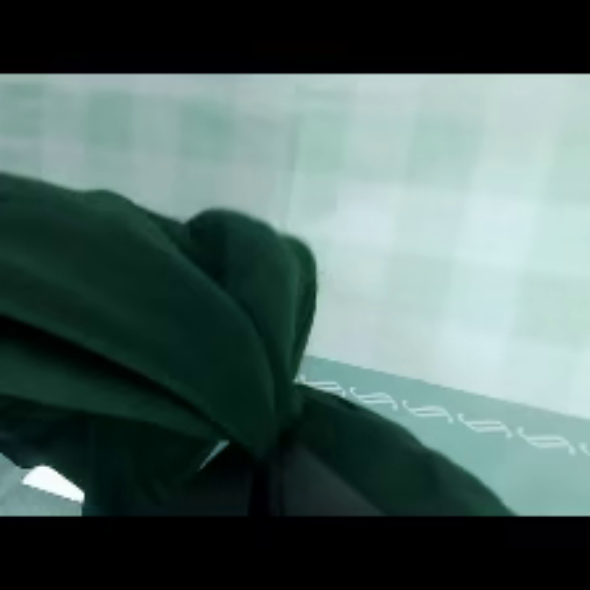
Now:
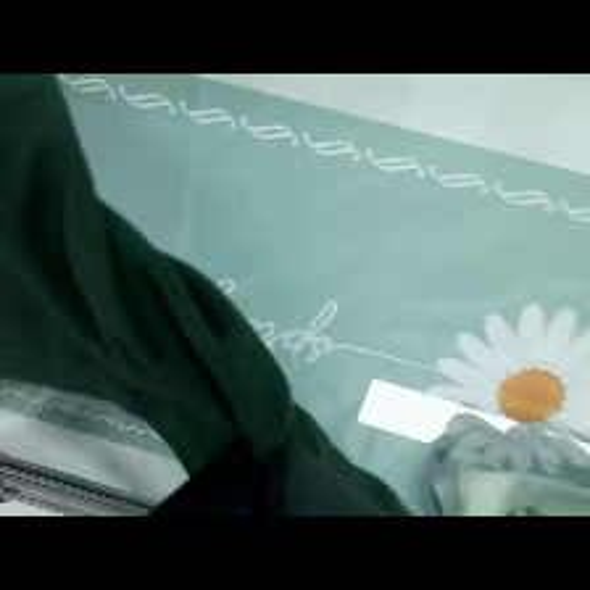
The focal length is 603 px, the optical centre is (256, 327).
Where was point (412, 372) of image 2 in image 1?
out of view
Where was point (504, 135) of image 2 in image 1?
[526, 377]
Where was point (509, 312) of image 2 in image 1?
out of view
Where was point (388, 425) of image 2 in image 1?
out of view
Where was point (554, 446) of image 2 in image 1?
out of view
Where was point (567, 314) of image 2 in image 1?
out of view
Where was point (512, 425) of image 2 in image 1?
out of view
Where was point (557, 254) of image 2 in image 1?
out of view
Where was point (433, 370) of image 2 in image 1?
out of view
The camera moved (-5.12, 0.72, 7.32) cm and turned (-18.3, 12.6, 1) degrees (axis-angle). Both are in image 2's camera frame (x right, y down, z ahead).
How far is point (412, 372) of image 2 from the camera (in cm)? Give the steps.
In image 1: out of view, so can't triangulate
Estimated depth ≈ 40.9 cm
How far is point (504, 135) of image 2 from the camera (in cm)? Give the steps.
In image 1: (526, 377)
Lens distortion: small
With the camera's turn undone = (526, 377) rotated by (18.3, -12.6, -1) degrees = (382, 181)
Parallax in x = 382 - 504 = -122 px
Pixels from centre = 382 - 256 = 126 px
Depth = (focal length · move right - pixels from centre · move ahead) / parallax = (603 · (-5.12) - 126 · 7.32) / (-122) = (-3087.36 - 922.32) / (-122) = -4009.68 / (-122) = 32.9 cm
